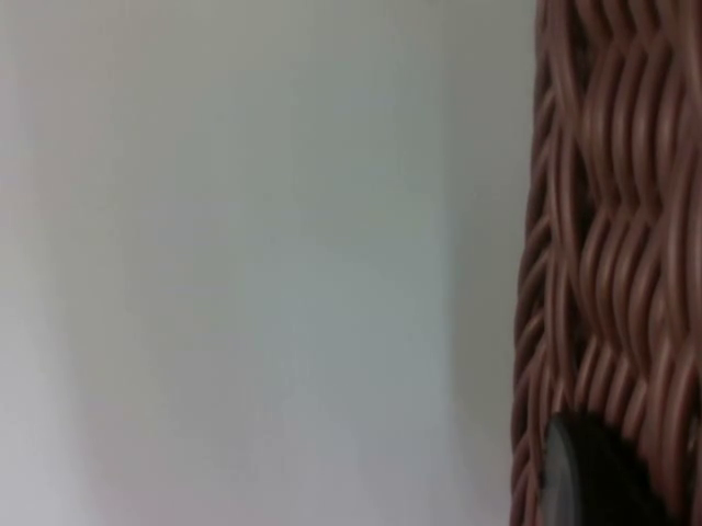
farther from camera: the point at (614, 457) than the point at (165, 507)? no
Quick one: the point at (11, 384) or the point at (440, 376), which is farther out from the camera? point at (440, 376)
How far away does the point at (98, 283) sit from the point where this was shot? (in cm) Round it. 23
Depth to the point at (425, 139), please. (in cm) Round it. 27
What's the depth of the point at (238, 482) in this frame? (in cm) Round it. 26
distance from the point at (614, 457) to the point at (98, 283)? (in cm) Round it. 17
